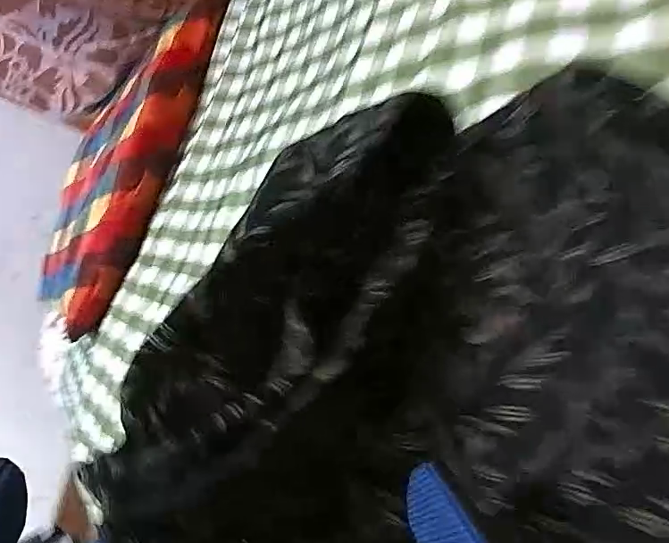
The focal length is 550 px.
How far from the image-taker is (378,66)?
29.3 cm

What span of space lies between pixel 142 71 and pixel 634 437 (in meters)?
0.655

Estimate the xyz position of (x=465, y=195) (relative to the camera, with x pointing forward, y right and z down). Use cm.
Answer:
(18.5, 4.6, -2.6)

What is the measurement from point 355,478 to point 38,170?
5.790ft

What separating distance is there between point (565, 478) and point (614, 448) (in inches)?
0.57

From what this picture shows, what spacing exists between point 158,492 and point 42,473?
188.2 cm

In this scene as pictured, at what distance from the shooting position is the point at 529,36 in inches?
8.04

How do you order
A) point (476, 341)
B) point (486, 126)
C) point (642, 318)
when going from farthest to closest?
1. point (486, 126)
2. point (476, 341)
3. point (642, 318)

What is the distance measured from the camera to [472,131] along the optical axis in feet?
0.641

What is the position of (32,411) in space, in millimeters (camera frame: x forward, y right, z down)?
(1593, -1000, 465)

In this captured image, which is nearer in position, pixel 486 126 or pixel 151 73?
pixel 486 126

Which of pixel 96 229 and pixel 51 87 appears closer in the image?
pixel 96 229

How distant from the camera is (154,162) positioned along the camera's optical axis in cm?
53.2

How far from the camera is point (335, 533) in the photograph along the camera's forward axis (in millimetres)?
164

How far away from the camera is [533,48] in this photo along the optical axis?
0.656ft

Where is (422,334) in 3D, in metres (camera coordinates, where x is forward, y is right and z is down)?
(0.178, 0.029, 0.020)

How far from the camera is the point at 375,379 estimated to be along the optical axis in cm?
17.2

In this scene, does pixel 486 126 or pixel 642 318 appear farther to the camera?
pixel 486 126

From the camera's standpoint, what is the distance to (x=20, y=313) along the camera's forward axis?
5.119 ft

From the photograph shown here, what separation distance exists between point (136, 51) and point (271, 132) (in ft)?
1.570

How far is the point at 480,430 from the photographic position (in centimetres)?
14.7

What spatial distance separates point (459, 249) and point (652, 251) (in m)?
0.068

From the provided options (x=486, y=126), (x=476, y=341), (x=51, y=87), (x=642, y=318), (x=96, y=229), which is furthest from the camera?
(x=51, y=87)
